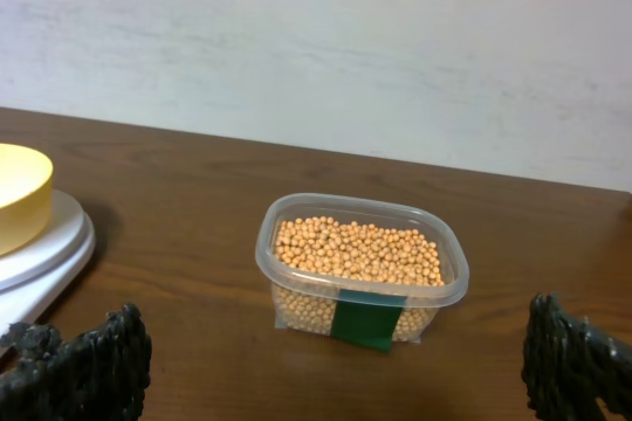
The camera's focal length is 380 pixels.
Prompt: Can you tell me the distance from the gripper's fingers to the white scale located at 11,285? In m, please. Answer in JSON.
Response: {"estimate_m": 0.282}

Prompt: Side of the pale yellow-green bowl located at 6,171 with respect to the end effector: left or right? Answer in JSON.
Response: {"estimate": "left"}

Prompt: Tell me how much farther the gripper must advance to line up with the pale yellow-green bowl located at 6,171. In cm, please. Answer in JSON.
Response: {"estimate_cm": 22.4}

